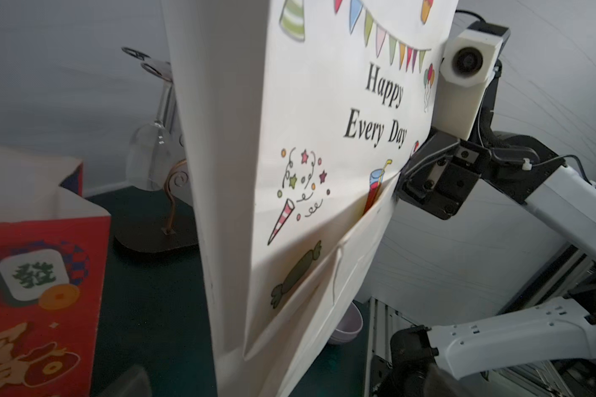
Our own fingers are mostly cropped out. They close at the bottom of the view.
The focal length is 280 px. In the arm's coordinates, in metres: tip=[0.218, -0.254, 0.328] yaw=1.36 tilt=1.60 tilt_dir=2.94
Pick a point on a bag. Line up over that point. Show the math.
Bag: pixel (323, 154)
Spot straight below the gripper: below the picture
Error right in the picture ≈ -0.003 m
Error up in the picture ≈ 0.066 m
Picture right, in the arm's axes = (cos(yaw), sin(yaw)) = (cos(1.36), sin(1.36)) = (0.209, 0.978)
Picture up, in the arm's axes = (-sin(yaw), cos(yaw)) = (-0.978, 0.209)
Move = error right × picture right + error up × picture up = -0.003 × (0.209, 0.978) + 0.066 × (-0.978, 0.209) = (-0.065, 0.011) m
New position = tip + move = (0.218, -0.254) + (-0.065, 0.011) = (0.153, -0.243) m
Distance to move = √((-0.065)² + 0.011²) = 0.066 m
Lined up before the move (within 0.02 m)? 0.066 ≥ 0.02, so no
